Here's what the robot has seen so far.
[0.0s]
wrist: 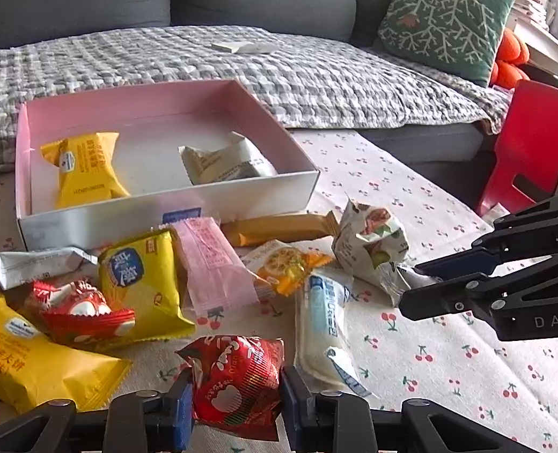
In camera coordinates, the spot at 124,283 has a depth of 23.6cm.
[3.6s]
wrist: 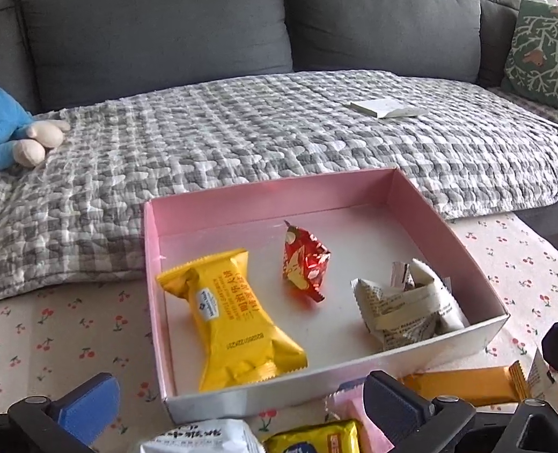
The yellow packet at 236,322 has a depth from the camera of 25.2cm.
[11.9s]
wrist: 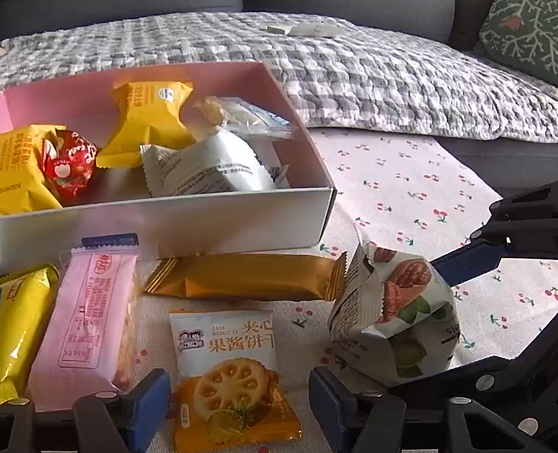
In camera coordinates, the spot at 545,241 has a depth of 16.3cm.
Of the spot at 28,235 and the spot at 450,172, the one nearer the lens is the spot at 28,235.
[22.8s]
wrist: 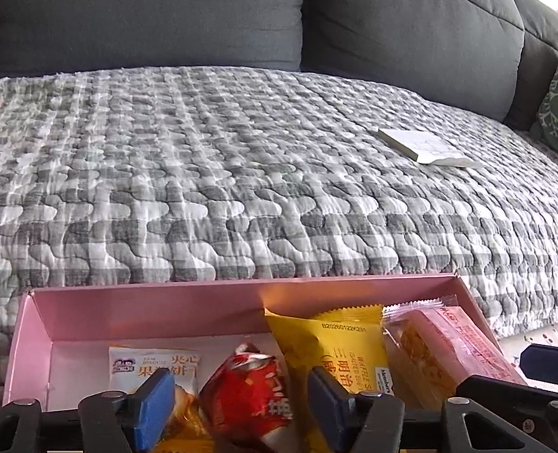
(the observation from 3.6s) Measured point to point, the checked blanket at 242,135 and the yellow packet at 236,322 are 31.2cm apart.
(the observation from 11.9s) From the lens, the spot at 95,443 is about 6.7cm away.
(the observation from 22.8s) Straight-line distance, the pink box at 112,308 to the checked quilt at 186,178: 12.6cm.
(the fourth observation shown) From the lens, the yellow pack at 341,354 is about 17.7cm away.
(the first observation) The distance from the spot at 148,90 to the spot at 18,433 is 42.3cm.
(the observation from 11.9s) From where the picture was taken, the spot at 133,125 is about 26.1cm away.
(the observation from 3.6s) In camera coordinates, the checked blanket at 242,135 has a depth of 50.6cm.
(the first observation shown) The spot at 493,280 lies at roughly 17.8cm from the camera.
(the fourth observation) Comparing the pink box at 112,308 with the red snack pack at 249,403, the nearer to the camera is the red snack pack.
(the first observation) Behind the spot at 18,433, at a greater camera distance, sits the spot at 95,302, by 13.0cm.
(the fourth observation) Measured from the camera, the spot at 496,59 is 80.1cm away.
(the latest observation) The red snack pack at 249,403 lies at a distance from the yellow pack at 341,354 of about 4.8cm.
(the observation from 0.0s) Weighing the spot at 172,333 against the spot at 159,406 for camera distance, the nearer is the spot at 159,406.
